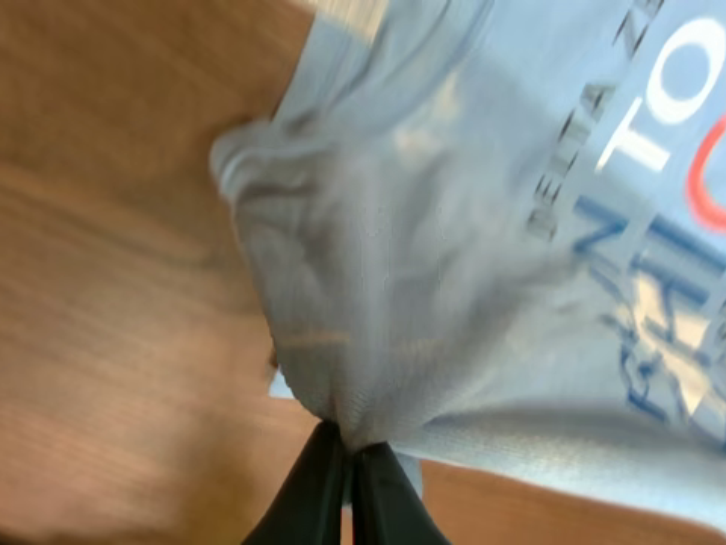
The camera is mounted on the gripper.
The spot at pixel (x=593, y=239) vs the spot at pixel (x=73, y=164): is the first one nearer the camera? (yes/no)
no
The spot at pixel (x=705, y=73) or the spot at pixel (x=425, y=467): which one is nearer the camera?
the spot at pixel (x=705, y=73)
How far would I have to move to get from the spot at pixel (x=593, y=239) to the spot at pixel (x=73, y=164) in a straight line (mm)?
approx. 240 millimeters
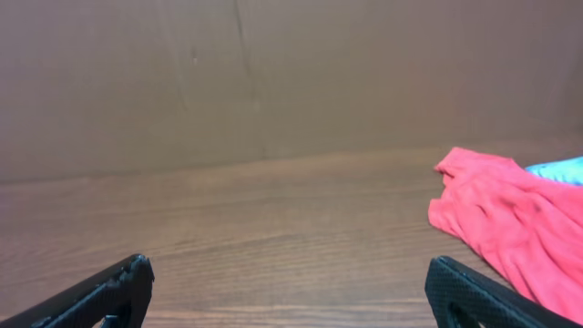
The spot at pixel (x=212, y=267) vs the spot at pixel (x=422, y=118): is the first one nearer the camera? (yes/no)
yes
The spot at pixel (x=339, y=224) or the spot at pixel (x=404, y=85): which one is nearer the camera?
the spot at pixel (x=339, y=224)
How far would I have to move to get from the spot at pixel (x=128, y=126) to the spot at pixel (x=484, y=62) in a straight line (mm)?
approx. 740 millimeters
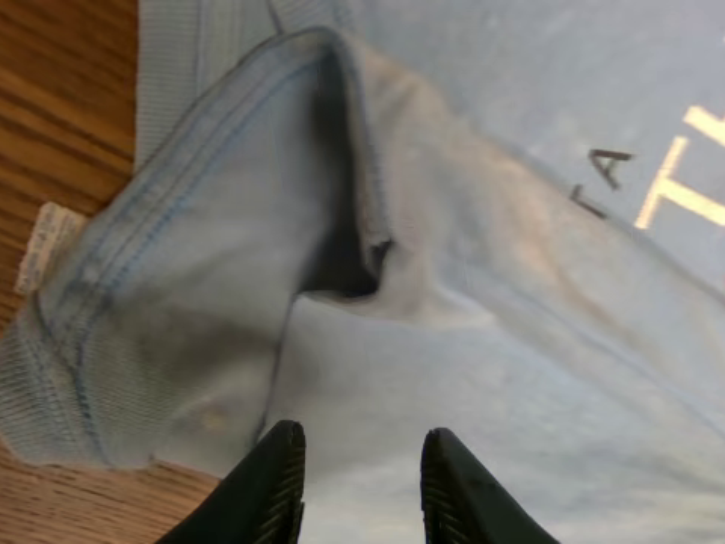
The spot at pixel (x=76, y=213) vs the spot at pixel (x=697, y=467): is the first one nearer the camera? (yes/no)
yes
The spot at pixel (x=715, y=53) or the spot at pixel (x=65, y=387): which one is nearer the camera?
the spot at pixel (x=65, y=387)
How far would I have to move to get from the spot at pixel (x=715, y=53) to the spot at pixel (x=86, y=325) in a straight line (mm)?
approx. 199 millimeters
